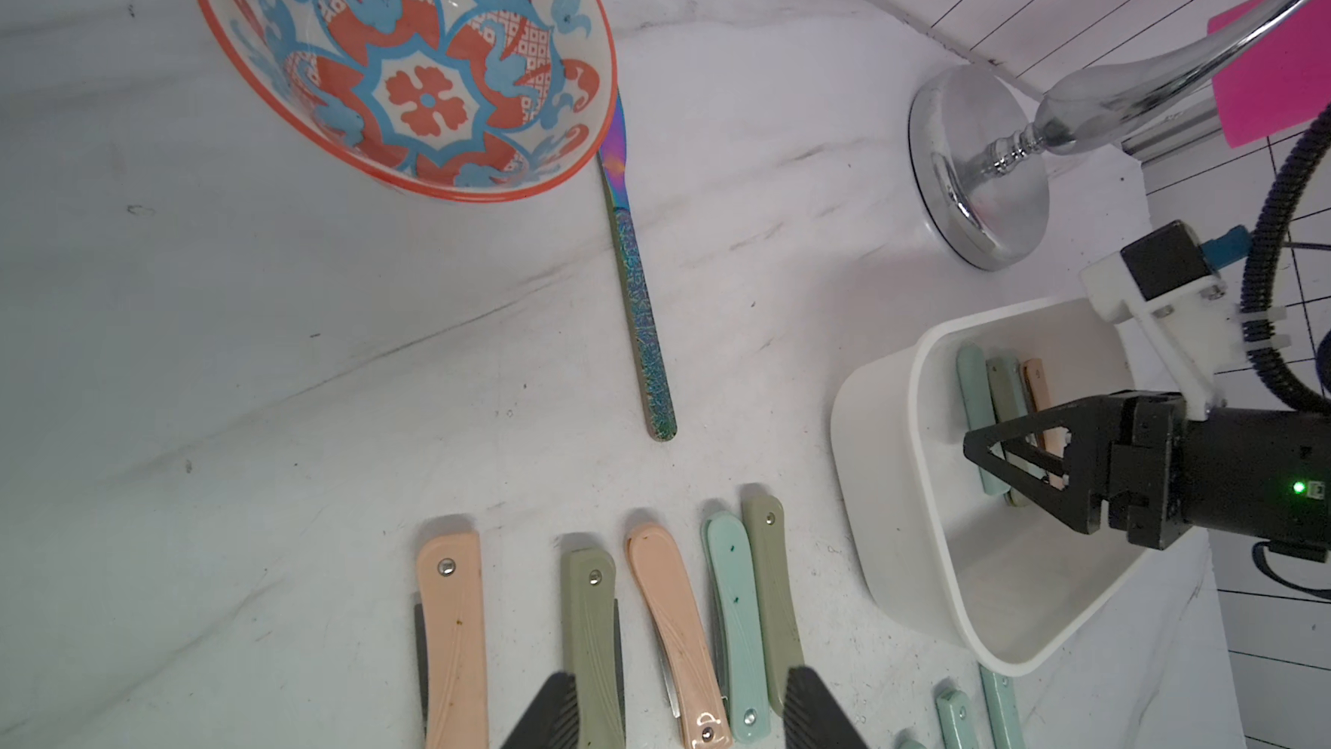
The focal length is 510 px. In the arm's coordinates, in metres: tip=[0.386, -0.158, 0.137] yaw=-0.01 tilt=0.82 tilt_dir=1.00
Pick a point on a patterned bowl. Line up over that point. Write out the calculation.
Patterned bowl: at (438, 59)
Spot straight below the gripper: (662, 691)
Offset right in the image ≈ -0.043 m
Offset up in the image ≈ 0.199 m
Image right, in the arm's axes = (cos(yaw), sin(yaw)) = (cos(-0.01), sin(-0.01)) = (1.000, -0.010)
Image up, in the arm's axes = (-sin(yaw), cos(yaw)) = (0.010, 1.000)
Move = offset right · image right + offset up · image up = -0.043 · (1.000, -0.010) + 0.199 · (0.010, 1.000) = (-0.041, 0.199) m
Target = tip + move = (0.386, -0.158) + (-0.041, 0.199) = (0.345, 0.041) m
Length of the move = √((-0.041)² + 0.199²) = 0.203 m
Lined up before the move (within 0.02 m)? 0.203 ≥ 0.02, so no
